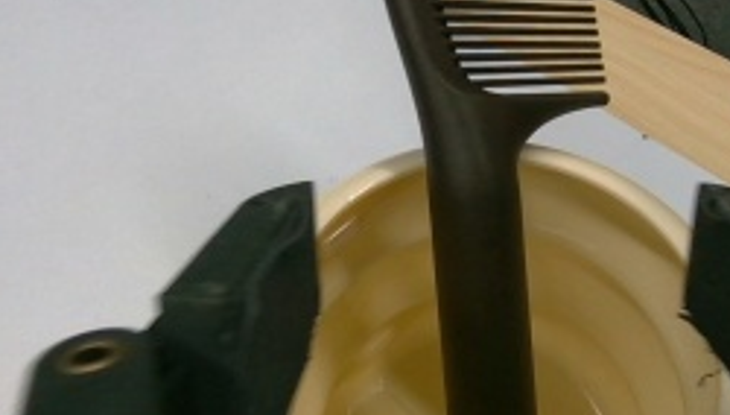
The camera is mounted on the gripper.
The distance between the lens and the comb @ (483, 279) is 94 mm.
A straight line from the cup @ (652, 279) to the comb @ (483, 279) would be 59 mm long.
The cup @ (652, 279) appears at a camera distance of 131 mm.
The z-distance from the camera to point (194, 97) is 300 mm.
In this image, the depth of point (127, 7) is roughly 347 mm.
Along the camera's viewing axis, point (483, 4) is 100 mm out.
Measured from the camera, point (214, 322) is 67 mm away.
